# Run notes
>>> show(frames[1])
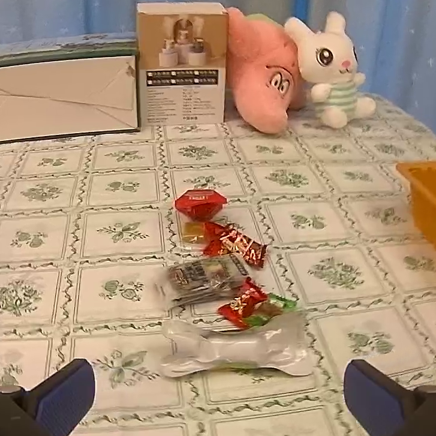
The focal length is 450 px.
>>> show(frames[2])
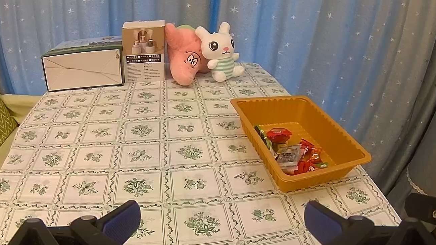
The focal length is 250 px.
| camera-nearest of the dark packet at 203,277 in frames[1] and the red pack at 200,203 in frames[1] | The dark packet. |
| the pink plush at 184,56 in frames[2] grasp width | 10.9 centimeters. |
